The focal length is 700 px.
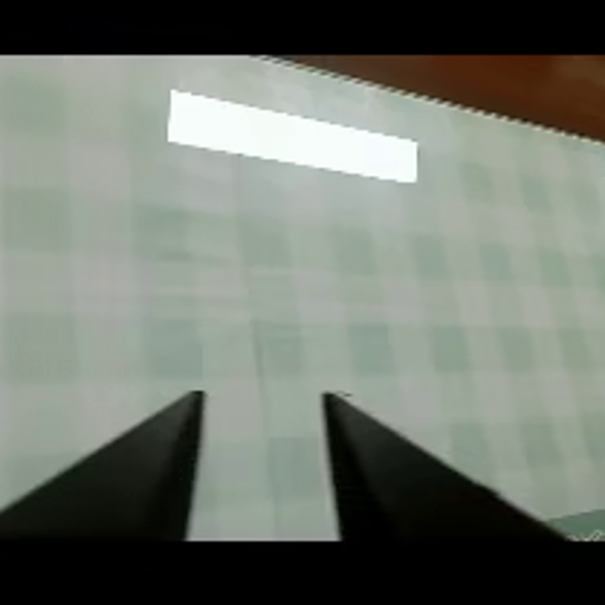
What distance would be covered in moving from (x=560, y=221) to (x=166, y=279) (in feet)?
1.410

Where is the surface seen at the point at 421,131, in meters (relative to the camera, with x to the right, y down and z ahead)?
(0.106, -0.154, 0.631)

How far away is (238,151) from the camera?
0.511 m

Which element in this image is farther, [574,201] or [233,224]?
[574,201]

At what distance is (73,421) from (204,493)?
3.44 inches

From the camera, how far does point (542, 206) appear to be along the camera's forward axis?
69.1 centimetres

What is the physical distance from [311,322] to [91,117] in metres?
0.204

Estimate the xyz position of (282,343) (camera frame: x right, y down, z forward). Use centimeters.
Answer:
(-1.4, 2.8, 47.4)

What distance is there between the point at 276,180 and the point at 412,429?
0.686ft

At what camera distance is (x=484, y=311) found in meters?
0.594

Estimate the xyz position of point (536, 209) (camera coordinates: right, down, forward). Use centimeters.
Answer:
(22.6, -9.0, 68.3)

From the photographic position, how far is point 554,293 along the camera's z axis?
65.2 cm

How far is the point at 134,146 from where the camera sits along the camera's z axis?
0.465m

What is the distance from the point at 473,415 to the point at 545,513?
96 mm

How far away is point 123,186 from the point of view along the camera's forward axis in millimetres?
450

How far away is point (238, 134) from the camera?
1.698ft

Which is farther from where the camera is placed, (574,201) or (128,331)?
(574,201)

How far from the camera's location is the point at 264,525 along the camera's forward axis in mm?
421

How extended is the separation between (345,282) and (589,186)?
36.4cm

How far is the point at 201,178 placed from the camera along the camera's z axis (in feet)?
1.592

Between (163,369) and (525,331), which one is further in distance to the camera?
(525,331)
